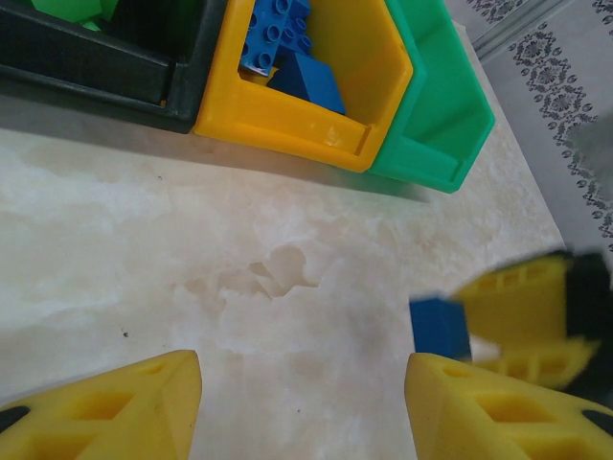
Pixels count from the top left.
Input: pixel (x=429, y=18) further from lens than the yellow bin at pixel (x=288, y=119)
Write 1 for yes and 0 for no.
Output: 1
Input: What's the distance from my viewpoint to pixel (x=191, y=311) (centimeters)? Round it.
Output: Roughly 16 centimeters.
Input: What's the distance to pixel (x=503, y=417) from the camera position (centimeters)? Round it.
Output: Close to 7 centimeters.
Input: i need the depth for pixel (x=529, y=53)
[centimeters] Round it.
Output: Its depth is about 71 centimeters.
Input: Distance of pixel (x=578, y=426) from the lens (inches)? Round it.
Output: Looks like 2 inches.
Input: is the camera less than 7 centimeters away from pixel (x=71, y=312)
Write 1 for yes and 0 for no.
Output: 0
